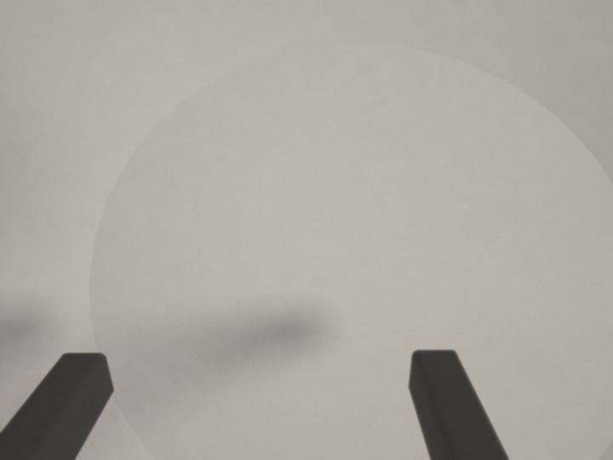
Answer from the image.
How far does the plate near (310, 219) lie from the point of view of this shot? Give it in centimetres. Return JSON. -> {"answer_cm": 11.0}
Find the distance between the spot at (325, 190) and the camera. Give it in centimetres. Return JSON. -> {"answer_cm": 10.8}
What distance is the spot at (526, 388) from the camera at? Give it in centimetres. Return JSON. -> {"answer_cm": 11.1}
Can you tell how far the spot at (129, 284) is from the camera? Give it in centimetres. Return JSON. -> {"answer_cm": 12.2}
Depth check: which is nearer the camera, the spot at (603, 30) or the spot at (224, 444)? Return JSON. -> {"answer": "spot at (603, 30)"}
Give the depth of the spot at (287, 452) relative to the camera. Give it in centimetres. Return JSON. -> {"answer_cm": 12.7}
Looking at this photo, what's the depth of the spot at (375, 359)? Give it in centimetres. Return JSON. -> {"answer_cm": 11.6}
I'd like to know the distance between the spot at (287, 452) and the spot at (325, 190). Give it in centimetres. Return JSON. -> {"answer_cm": 7.9}
